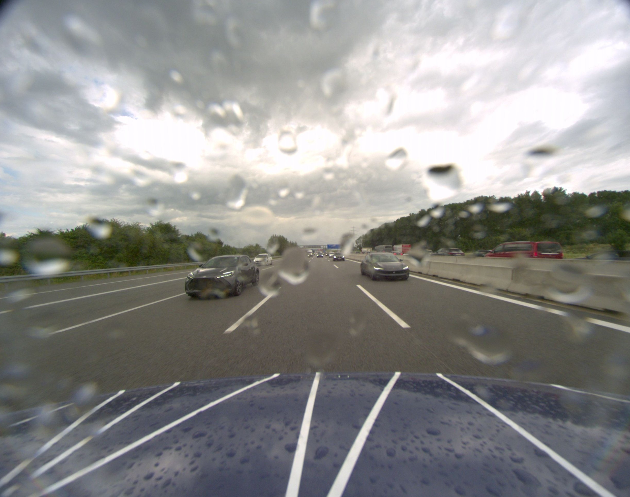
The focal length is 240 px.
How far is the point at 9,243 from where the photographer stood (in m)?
24.2

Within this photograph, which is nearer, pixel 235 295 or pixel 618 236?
pixel 235 295

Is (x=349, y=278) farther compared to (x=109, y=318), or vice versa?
(x=349, y=278)

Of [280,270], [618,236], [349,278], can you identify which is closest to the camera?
[349,278]

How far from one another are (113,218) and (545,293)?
151 ft

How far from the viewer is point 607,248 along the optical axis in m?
40.8

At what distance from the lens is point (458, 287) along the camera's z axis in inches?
382

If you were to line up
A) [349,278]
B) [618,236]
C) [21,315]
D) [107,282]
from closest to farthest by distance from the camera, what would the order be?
[21,315] < [349,278] < [107,282] < [618,236]

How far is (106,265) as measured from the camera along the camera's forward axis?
99.1 feet

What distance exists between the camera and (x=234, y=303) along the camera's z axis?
8.09 metres

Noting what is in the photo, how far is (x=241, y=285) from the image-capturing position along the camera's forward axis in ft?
29.4

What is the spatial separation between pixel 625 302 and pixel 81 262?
133 feet

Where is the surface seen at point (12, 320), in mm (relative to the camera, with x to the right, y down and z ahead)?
(-8591, 2047, 6801)

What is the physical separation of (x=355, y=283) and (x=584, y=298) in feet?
25.5

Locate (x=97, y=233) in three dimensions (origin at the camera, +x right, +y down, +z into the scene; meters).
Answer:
(-29.68, -2.02, 32.86)

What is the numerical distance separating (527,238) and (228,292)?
254ft

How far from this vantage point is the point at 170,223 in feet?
169

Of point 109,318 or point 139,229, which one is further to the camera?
point 139,229

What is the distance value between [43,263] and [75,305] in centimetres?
2480

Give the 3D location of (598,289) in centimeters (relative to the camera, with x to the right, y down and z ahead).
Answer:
(666, 96, 537)

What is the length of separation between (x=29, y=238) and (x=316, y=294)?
128ft

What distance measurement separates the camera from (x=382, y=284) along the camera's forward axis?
11080 mm

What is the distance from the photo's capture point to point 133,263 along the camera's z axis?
34.0m
